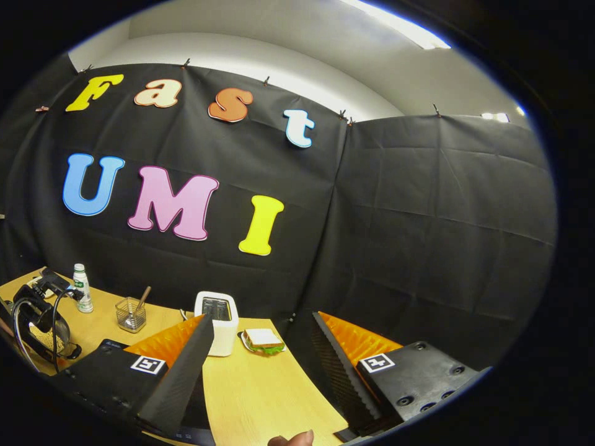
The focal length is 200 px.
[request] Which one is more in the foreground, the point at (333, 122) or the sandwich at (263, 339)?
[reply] The point at (333, 122) and the sandwich at (263, 339) differ in depth, and the closer of them is the sandwich at (263, 339).
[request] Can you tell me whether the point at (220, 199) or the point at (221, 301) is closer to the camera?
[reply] Looking at the point at (220, 199) and the point at (221, 301), what sits nearer the lens is the point at (221, 301).
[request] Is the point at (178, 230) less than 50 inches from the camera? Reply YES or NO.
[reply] YES
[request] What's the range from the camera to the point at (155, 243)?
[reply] The point at (155, 243) lies at roughly 28.2 inches from the camera.
